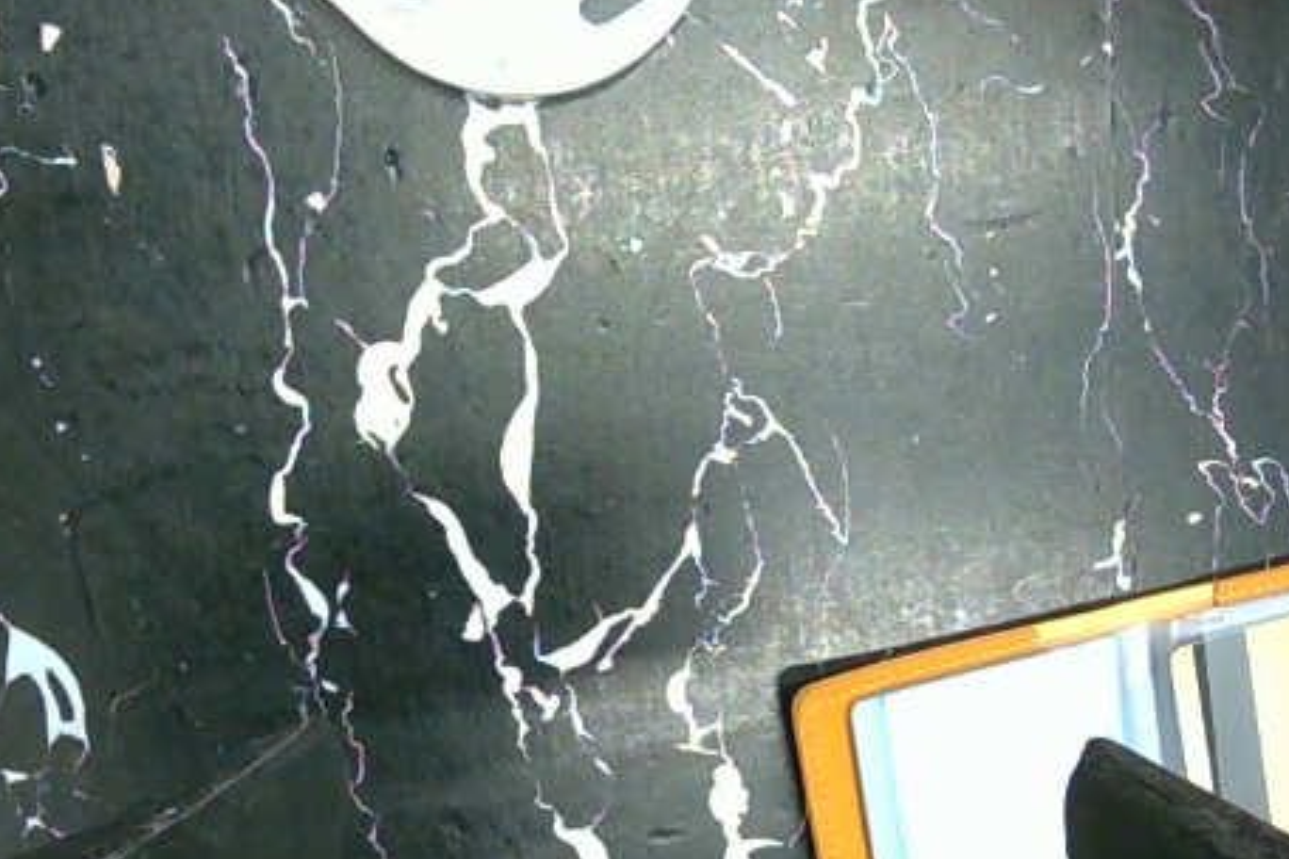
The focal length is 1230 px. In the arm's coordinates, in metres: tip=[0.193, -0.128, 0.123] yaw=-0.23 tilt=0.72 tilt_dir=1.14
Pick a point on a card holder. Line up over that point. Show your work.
Card holder: pixel (1166, 642)
Spot straight below the gripper: (616, 608)
Error right in the picture ~ 0.120 m
Error up in the picture ~ -0.010 m
Picture right, in the arm's axes = (cos(yaw), sin(yaw)) = (cos(-0.23), sin(-0.23)) = (0.974, -0.228)
Picture up, in the arm's axes = (-sin(yaw), cos(yaw)) = (0.228, 0.974)
Move = error right * picture right + error up * picture up = 0.120 * (0.974, -0.228) + (-0.010) * (0.228, 0.974) = (0.115, -0.037) m
Goal = tip + move = (0.193, -0.128) + (0.115, -0.037) = (0.308, -0.165) m
Distance to move = sqrt(0.115**2 + (-0.037)**2) = 0.121 m
Lined up before the move (within 0.02 m)? 0.121 >= 0.02, so no
